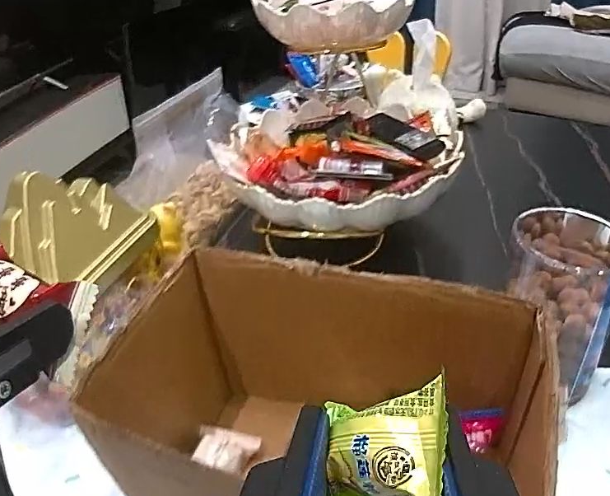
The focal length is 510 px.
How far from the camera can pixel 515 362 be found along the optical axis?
28.9cm

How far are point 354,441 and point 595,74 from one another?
1836mm

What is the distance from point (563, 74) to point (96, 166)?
1.65 metres

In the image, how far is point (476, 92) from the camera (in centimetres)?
238.8

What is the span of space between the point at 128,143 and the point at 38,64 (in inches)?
19.45

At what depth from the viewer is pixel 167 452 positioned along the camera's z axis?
20.5 centimetres

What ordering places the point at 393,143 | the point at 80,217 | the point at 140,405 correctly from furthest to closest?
the point at 393,143 → the point at 80,217 → the point at 140,405

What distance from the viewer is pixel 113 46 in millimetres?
1646

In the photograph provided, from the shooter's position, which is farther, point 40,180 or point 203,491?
point 40,180

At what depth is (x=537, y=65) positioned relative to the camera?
1605mm

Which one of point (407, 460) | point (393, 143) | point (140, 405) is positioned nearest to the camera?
point (407, 460)

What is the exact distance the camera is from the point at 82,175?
1.58 metres

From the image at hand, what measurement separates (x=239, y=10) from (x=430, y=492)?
2268 millimetres

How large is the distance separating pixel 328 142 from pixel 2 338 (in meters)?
0.52

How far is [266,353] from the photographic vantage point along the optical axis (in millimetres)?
367

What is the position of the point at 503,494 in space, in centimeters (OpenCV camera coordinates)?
(3.4, 4.4, 7.7)

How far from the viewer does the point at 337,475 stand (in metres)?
0.10

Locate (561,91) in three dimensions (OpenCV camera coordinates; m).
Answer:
(0.904, -0.585, 1.604)

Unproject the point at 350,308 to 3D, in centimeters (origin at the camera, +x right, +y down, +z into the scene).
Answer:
(2.8, 3.8, 31.4)

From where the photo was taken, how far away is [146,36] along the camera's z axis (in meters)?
1.70

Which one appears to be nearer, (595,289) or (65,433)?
(595,289)

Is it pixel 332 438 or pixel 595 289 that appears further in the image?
pixel 595 289

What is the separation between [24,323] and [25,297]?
0.064 feet
